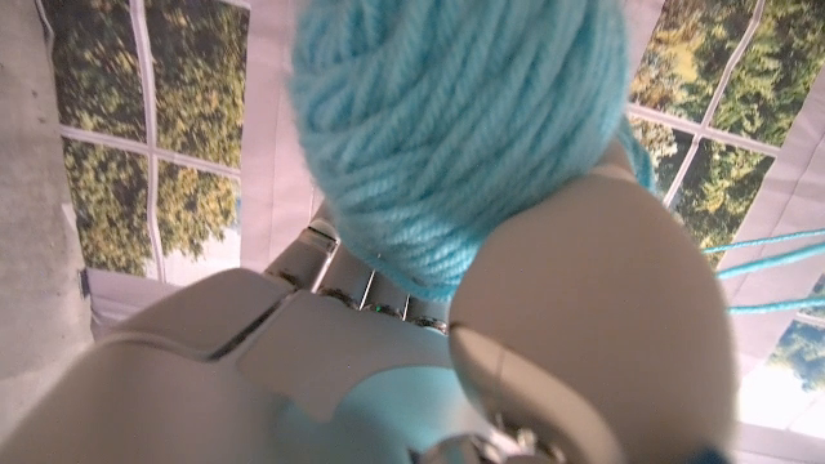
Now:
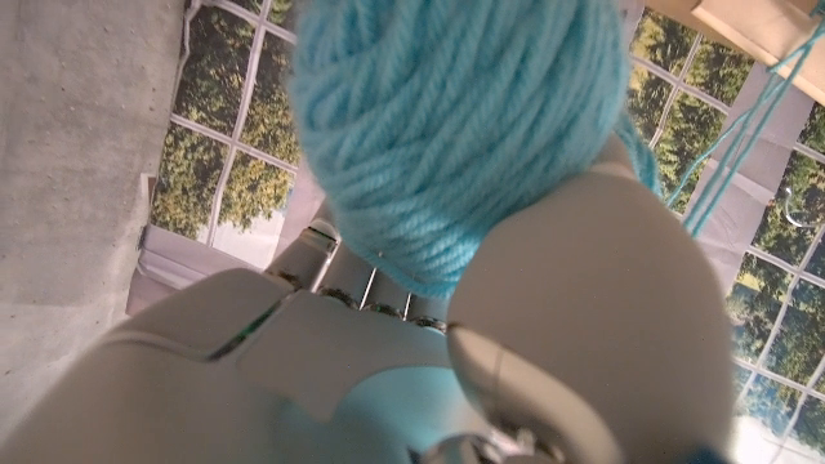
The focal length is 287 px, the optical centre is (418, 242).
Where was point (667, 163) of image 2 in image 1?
[765, 74]
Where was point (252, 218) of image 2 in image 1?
[201, 242]
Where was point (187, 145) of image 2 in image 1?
[94, 163]
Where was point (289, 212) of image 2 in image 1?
[244, 227]
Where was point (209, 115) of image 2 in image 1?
[108, 118]
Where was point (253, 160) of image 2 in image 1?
[181, 170]
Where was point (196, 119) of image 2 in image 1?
[93, 127]
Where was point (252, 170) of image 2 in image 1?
[183, 183]
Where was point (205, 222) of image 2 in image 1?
[148, 255]
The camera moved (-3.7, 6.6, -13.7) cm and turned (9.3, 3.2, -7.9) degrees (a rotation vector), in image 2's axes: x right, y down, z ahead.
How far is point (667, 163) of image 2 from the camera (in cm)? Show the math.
Match in image 1: (765, 74)
Lens distortion: small, but non-square pixels can throw off triangulation
Depth by eye ~ 54.4 cm
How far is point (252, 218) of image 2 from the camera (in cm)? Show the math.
Match in image 1: (201, 242)
Lens distortion: small
With the camera's turn undone = (201, 242) rotated by (-9.3, -3.2, 7.9) degrees = (172, 257)
Parallax in x = 172 - 252 = -80 px
Pixels from centre = 172 - 418 = -246 px
Depth = (focal length * move right - pixels from centre * move ahead) / parallax = (287 * (-3.7) - (-246) * (-13.7)) / (-80) = (-1061.9 - 3370.2) / (-80) = -4432.1 / (-80) = 55.4 cm
